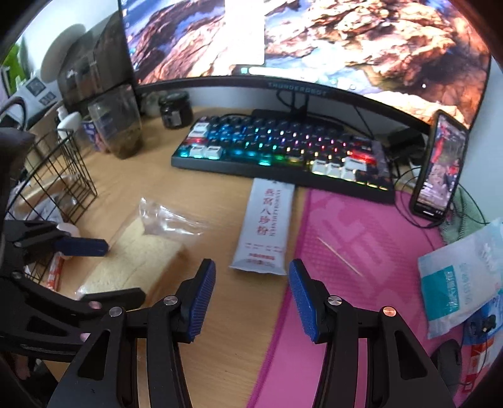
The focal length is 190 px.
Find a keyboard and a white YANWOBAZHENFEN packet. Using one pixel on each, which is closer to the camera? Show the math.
Keyboard: at (313, 155), depth ≈ 23.1 cm
White YANWOBAZHENFEN packet: at (261, 249), depth ≈ 17.4 cm
Comparison: 17.4 < 23.1
Closer: white YANWOBAZHENFEN packet
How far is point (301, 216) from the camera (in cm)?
20.9
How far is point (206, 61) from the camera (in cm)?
20.0
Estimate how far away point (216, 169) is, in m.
0.25
